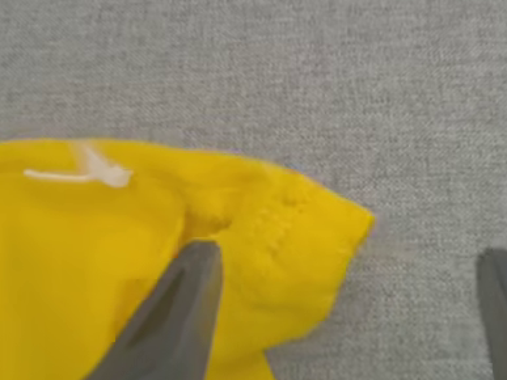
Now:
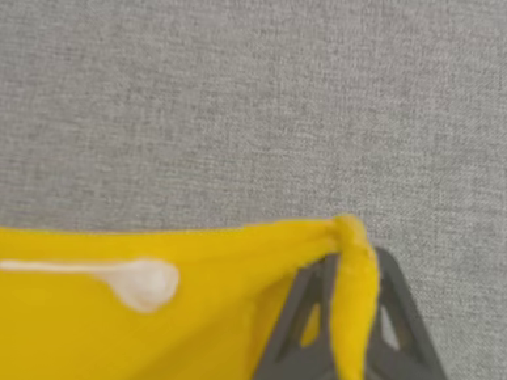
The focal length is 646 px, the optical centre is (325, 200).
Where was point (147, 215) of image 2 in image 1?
[120, 117]
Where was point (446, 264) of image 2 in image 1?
[456, 117]
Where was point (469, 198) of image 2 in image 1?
[475, 50]
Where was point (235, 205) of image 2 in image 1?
[213, 94]
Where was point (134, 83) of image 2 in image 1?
[105, 4]
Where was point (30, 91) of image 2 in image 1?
[5, 27]
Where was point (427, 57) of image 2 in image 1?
out of view
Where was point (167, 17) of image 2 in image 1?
out of view
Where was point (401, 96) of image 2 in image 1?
out of view
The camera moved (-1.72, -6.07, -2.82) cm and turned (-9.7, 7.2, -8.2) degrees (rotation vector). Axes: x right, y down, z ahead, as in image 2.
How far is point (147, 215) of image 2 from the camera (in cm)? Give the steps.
Same point in image 1: (120, 117)
Lens distortion: small
Corrected for the turn = (120, 117) rotated by (9.7, -7.2, 8.2) degrees = (39, -43)
Disparity in y = -43 - 215 = -258 px
Pixels from centre = -43 - 200 = -243 px
Depth = (focal length × move down - pixels from centre × move ahead) / disparity = (646 × (-6.07) - (-243) × (-2.82)) / (-258) = (-3921.22 - 685.26) / (-258) = -4606.48 / (-258) = 17.9 cm
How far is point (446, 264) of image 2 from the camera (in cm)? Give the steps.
Same point in image 1: (456, 117)
Lens distortion: small
Corrected for the turn = (456, 117) rotated by (9.7, -7.2, 8.2) degrees = (395, 20)
Disparity in y = 20 - 264 = -244 px
Pixels from centre = 20 - 200 = -180 px
Depth = (focal length × move down - pixels from centre × move ahead) / disparity = (646 × (-6.07) - (-180) × (-2.82)) / (-244) = (-3921.22 - 507.6) / (-244) = -4428.82 / (-244) = 18.2 cm
